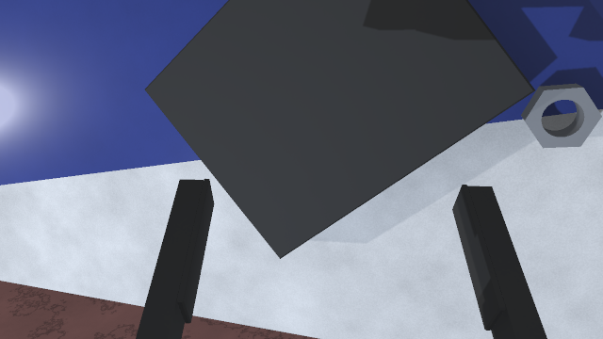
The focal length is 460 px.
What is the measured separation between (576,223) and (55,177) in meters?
0.318

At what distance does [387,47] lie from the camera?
203 millimetres

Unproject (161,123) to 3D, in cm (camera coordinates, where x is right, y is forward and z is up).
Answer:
(-8.4, 27.7, 2.8)

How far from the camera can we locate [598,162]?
214mm

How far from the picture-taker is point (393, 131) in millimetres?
213

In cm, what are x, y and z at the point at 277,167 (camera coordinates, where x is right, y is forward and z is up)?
(-1.2, 23.6, 0.1)

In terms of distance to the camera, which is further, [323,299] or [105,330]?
[105,330]

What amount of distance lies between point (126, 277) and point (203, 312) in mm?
62

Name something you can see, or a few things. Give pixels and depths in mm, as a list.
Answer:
- box (331, 101): 218 mm
- nut (572, 131): 202 mm

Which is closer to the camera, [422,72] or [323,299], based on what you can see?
[422,72]

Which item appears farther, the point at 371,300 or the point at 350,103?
the point at 371,300

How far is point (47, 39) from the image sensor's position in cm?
28.4

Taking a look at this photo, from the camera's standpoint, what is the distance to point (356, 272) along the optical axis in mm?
269

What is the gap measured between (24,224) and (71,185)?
6.1 cm

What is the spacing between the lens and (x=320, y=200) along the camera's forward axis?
0.769ft

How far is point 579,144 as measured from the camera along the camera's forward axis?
19.9cm

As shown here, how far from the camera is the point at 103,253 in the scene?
1.072 ft

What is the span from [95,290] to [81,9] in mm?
198
